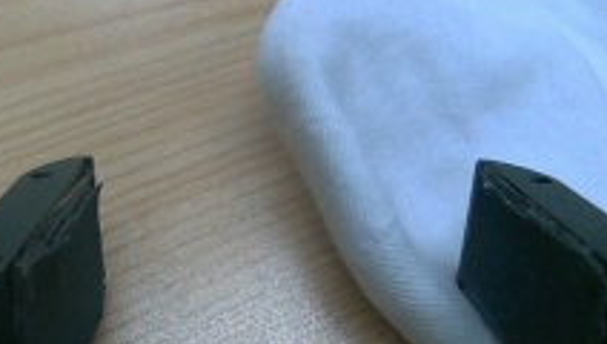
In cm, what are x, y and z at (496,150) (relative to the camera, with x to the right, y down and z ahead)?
(3.2, -0.3, 11.0)

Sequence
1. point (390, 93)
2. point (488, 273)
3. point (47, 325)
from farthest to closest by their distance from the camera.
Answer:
point (390, 93) → point (488, 273) → point (47, 325)

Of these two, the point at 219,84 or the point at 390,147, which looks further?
the point at 219,84

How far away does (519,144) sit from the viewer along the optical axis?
0.111 m

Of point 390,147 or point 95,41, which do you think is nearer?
point 390,147

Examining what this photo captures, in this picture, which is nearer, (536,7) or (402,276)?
(402,276)

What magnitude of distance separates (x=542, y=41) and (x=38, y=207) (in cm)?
9.8

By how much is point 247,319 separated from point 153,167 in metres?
0.034

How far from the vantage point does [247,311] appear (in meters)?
0.103

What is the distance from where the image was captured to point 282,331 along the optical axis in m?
0.102

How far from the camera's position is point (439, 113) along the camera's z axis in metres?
0.111

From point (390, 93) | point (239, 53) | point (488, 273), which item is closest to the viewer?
point (488, 273)

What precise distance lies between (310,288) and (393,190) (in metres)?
0.022

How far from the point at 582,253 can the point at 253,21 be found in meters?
0.087

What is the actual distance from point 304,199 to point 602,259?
56mm

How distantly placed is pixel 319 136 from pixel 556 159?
41 millimetres

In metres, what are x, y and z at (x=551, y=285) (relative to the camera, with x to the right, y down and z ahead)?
(0.030, 0.014, 0.077)

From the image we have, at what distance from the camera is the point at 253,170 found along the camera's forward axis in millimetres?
118

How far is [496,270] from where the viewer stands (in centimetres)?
8.7

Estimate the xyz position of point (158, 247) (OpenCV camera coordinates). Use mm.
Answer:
(-26, 13, 107)

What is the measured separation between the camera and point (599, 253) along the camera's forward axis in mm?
71

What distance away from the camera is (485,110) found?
11.3 cm

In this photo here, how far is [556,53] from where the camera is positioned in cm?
12.5
